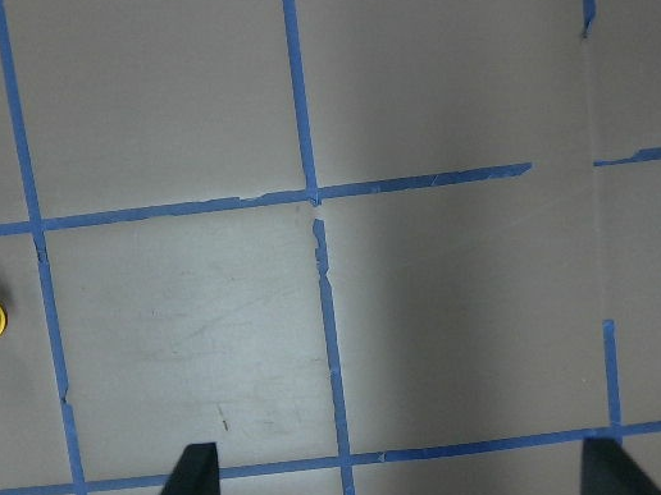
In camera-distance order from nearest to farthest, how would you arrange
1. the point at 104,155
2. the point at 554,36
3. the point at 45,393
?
the point at 554,36
the point at 104,155
the point at 45,393

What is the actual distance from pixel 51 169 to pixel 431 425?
39.0 cm

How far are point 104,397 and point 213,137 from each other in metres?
0.247

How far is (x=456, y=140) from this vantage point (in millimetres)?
489

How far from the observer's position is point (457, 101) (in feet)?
1.590

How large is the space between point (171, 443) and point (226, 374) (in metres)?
0.081

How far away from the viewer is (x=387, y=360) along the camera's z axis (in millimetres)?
519

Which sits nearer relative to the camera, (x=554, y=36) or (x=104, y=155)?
(x=554, y=36)

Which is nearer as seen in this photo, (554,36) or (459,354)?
(554,36)

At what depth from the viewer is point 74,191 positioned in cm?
51.0

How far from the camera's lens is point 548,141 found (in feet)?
1.594

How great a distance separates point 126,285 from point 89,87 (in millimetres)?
167

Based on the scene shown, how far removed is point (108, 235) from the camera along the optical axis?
20.24 inches

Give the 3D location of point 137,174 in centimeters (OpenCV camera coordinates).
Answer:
(-16.0, -6.1, 50.5)

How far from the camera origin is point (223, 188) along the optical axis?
0.504m

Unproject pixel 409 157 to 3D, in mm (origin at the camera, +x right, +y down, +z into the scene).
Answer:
(65, -74, 493)

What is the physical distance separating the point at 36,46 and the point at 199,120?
143mm

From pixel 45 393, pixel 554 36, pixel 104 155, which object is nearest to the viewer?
pixel 554 36

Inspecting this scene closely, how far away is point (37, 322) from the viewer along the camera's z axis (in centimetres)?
52.8

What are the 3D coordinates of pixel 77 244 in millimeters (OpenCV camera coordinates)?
(-214, -2, 517)

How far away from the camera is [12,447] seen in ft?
1.791

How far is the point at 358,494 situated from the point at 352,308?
0.169m

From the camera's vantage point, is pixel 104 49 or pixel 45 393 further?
pixel 45 393
